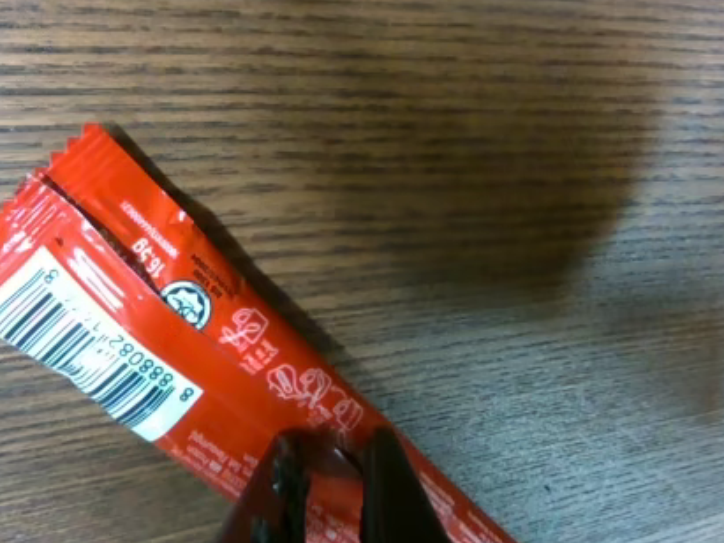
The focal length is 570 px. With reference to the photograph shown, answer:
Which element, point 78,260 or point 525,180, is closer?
point 78,260

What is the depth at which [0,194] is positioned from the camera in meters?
0.081

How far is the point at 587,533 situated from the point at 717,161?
0.312 feet

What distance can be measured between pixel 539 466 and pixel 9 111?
0.415 feet

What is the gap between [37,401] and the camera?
0.089 m

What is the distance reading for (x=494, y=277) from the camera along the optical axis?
0.386 ft

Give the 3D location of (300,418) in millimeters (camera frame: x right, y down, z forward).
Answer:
(-10, 24, 93)

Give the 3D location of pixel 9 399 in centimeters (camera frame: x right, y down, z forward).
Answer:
(-5.5, 2.0, 8.7)

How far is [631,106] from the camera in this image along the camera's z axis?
4.79 inches

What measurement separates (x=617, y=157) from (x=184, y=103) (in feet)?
0.294

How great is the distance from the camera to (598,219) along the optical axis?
0.409 feet

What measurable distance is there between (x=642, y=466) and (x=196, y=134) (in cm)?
13.4

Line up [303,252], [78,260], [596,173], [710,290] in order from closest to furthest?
[78,260]
[303,252]
[596,173]
[710,290]

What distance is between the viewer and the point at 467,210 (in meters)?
0.112

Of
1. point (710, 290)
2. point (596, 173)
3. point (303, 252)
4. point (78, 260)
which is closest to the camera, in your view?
point (78, 260)

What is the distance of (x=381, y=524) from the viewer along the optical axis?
0.069 meters

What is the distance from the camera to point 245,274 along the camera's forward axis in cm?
9.8

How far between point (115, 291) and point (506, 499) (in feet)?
0.322

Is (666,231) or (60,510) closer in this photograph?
(60,510)

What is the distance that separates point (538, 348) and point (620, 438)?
0.038 meters

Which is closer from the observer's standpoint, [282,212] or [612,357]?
[282,212]

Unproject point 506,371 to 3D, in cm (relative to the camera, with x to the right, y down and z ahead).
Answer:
(3.1, 2.1, 12.4)

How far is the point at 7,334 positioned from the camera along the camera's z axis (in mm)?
80
